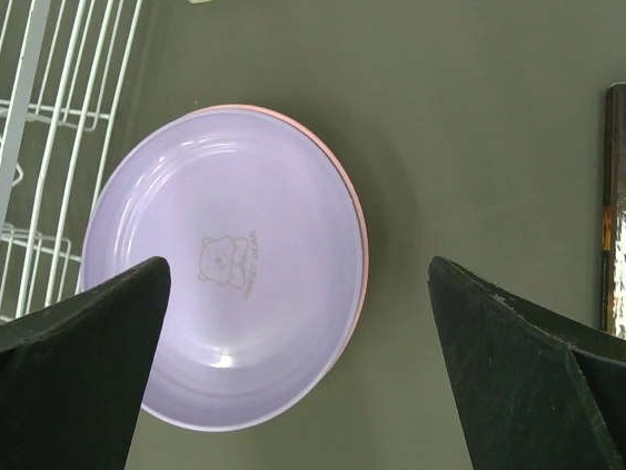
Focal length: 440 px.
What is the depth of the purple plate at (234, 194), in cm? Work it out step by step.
Actual span: about 19.1 cm
Edges: (163, 127), (298, 399)
Span in the image = sqrt((298 - 163)^2 + (399 - 127)^2) = 304 px
Distance = focal length * actual span / span in the image = 440 * 19.1 / 304 = 27.6 cm
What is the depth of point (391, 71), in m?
0.292
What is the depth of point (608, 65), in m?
0.255
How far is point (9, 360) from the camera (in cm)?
6.9
